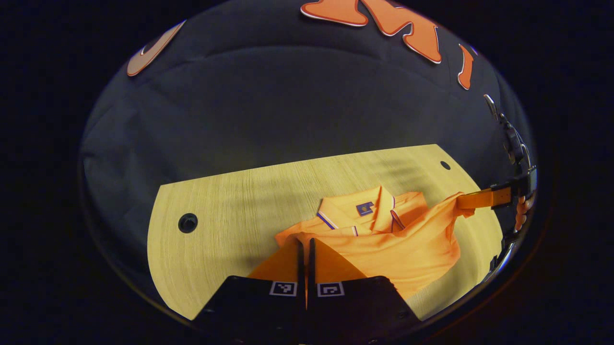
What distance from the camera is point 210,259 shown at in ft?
0.664

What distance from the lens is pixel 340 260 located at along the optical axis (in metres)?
0.097

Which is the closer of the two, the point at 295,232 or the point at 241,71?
the point at 241,71

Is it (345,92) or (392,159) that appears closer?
(345,92)

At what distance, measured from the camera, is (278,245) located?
243mm

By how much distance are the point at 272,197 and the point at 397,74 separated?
16.96 inches

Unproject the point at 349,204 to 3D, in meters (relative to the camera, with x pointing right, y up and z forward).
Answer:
(0.092, -0.069, 0.311)

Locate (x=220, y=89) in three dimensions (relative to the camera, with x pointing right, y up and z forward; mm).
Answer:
(-149, 169, 195)

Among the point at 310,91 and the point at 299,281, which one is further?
the point at 310,91

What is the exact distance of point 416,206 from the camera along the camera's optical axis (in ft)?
0.971

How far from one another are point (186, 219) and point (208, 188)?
0.109 metres

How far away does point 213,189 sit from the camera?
0.331 meters

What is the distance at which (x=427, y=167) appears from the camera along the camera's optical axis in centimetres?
41.4

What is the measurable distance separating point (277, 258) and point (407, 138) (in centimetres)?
54.7

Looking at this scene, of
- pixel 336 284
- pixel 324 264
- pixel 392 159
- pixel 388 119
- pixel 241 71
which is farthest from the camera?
pixel 392 159

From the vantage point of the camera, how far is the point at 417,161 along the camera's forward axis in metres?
0.437

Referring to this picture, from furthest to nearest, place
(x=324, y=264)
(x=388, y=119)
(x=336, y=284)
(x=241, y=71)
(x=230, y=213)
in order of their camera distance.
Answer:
(x=388, y=119)
(x=230, y=213)
(x=241, y=71)
(x=324, y=264)
(x=336, y=284)

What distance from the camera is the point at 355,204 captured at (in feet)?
1.024

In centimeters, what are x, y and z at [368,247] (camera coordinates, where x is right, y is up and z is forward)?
(10.3, -13.5, 21.6)

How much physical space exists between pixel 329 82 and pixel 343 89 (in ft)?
0.119

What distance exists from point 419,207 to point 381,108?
0.289 meters

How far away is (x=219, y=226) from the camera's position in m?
0.259

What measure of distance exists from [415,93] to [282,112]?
14.10 inches
